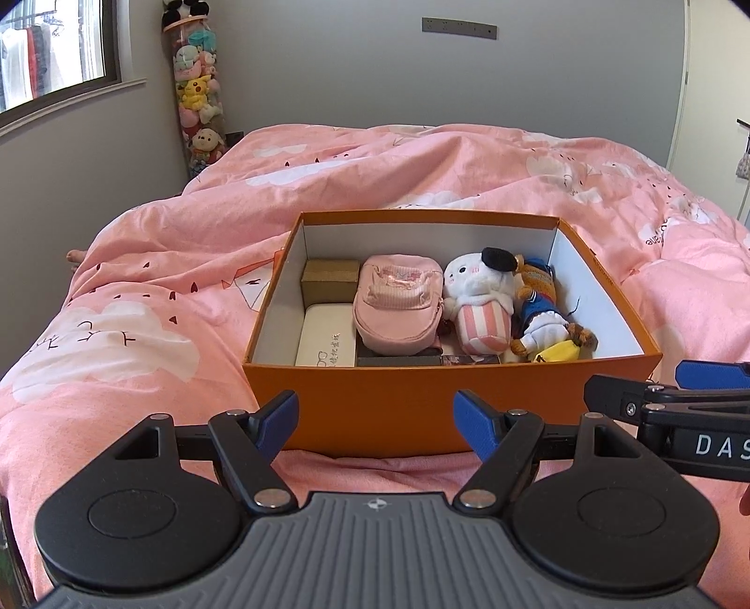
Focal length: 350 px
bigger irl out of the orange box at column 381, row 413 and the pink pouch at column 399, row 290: the orange box
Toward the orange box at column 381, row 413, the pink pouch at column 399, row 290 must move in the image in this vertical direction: down.
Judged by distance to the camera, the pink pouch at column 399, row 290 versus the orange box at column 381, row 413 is farther.
